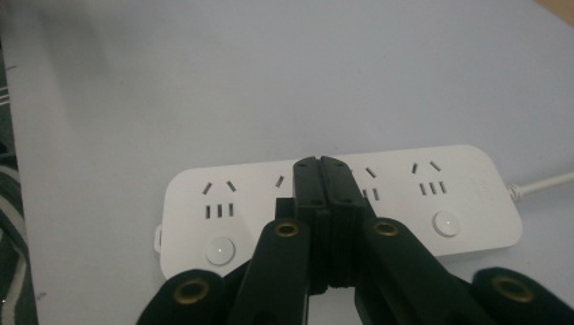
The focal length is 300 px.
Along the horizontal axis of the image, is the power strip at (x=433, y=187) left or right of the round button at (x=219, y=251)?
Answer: right
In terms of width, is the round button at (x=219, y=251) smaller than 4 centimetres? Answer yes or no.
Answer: yes
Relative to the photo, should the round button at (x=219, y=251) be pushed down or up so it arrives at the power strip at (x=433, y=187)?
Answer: up
